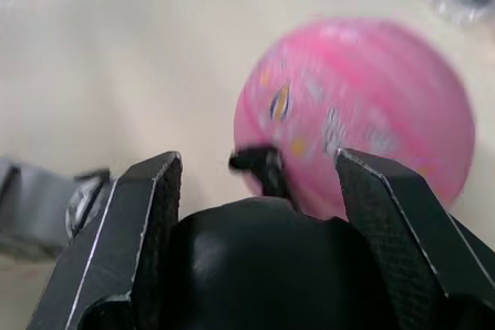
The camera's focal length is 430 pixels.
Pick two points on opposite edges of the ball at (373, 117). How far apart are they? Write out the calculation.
Actual size: about 16.0 cm
Endpoints: (235, 117), (473, 117)
Size in the image = 473 - 235 = 238 px
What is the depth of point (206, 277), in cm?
7.2
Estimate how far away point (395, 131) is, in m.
0.255
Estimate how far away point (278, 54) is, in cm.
30.6
